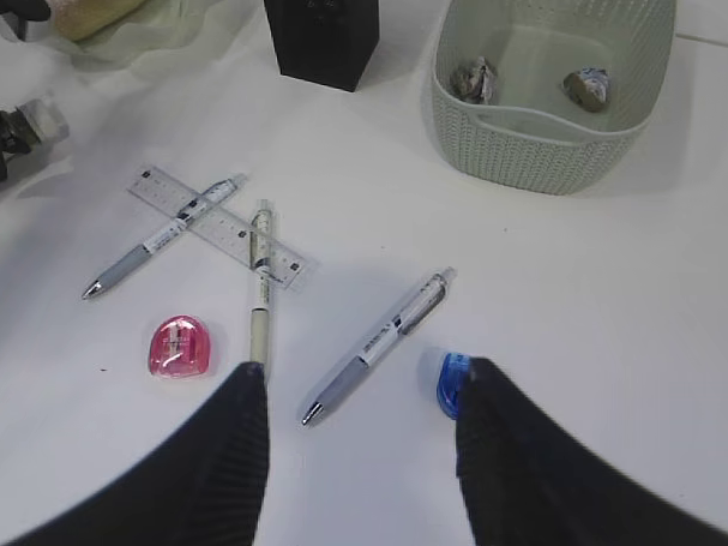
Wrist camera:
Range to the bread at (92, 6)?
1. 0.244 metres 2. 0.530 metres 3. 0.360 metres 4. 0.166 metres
2. 0.530 metres
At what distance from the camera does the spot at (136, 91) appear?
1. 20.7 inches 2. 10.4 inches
1. 20.7 inches
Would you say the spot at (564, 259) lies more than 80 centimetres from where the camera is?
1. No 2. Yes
1. No
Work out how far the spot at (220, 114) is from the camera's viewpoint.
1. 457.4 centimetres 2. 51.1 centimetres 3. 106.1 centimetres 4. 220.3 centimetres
2. 51.1 centimetres
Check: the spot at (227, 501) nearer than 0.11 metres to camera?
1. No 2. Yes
2. Yes
